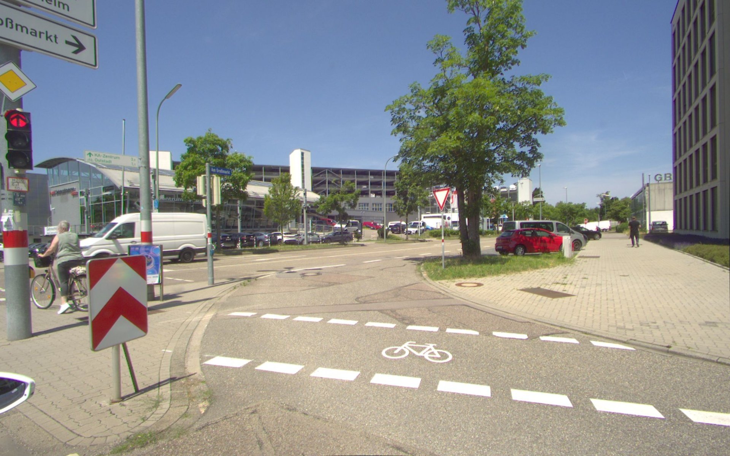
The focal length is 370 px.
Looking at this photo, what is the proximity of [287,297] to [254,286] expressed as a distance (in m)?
2.26

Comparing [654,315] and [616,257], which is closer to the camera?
[654,315]

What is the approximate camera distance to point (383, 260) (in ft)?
66.4

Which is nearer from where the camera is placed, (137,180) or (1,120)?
(1,120)

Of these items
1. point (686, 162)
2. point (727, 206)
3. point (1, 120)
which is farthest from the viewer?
point (686, 162)

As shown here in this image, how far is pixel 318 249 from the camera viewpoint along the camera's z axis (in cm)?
3041

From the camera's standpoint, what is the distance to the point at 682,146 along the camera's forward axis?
36.8 metres

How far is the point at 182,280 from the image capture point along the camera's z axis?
1222cm

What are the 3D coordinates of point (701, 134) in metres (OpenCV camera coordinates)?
(26.87, -7.74, 29.83)

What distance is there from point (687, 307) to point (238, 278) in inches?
464

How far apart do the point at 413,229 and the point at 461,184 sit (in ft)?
143

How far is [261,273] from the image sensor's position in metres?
14.2

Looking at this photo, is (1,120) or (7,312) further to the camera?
(7,312)

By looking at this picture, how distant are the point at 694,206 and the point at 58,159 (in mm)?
73632

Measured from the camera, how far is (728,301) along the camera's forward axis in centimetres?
743

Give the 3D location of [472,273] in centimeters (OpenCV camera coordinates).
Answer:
(350, 121, 1225)

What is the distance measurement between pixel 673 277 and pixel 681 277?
17 cm

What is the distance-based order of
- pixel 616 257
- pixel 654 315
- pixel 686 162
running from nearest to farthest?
pixel 654 315, pixel 616 257, pixel 686 162

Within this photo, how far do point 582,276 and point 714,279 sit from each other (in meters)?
2.98

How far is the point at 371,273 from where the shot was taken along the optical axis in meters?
14.0

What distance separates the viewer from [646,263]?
1433cm

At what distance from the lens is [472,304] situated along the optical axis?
27.0 feet

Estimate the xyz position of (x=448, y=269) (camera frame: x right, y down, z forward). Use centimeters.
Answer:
(295, 118, 1334)
